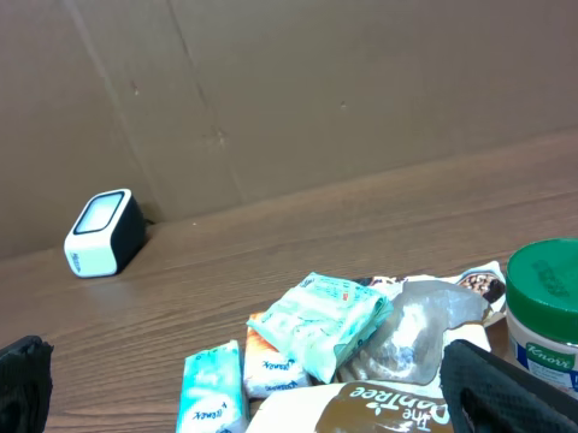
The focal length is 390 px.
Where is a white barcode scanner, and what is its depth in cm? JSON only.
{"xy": [105, 238], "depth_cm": 55.3}
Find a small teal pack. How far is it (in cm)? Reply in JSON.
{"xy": [214, 403], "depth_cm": 28.5}
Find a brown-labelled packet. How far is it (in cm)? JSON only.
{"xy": [370, 408], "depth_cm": 19.8}
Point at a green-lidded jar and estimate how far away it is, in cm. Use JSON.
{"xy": [576, 277], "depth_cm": 21.1}
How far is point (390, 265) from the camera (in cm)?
40.0
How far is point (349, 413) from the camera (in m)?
0.202
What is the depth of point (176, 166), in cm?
65.0
